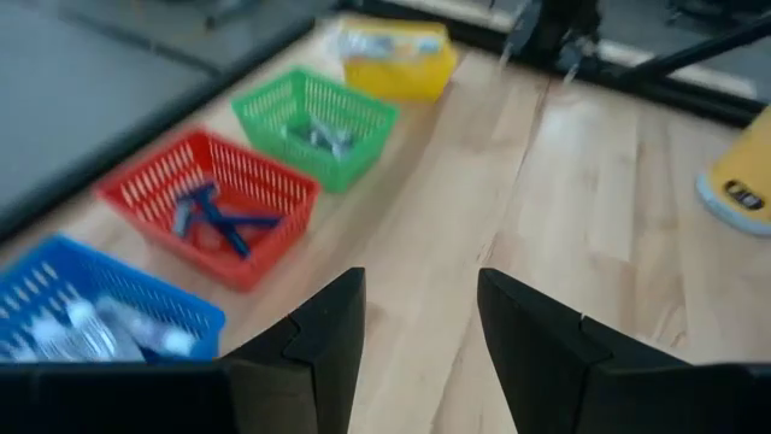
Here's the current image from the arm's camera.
(1) how do i move the hand so it points straight at the green basket at (301,95), left/right and up/down
Use cm.
Solution: left: 11.9, up: 3.6
(2) Is the blue basket at (63,271) within a radius of 20 cm around the gripper fingertips? Answer yes or no.
Solution: no
(3) Work out how far left or right the red basket at (260,187) is from the claw. Use cm.
Solution: left: 13.5
(4) In the direction the gripper is pointing, how far off is the red basket at (260,187) in cm? Leave out the unit.
Solution: 27.0
(5) Compute the distance along the gripper's forward axis from the finger tips to the green basket at (301,95). Use cm. Leave out the unit.
Solution: 40.9
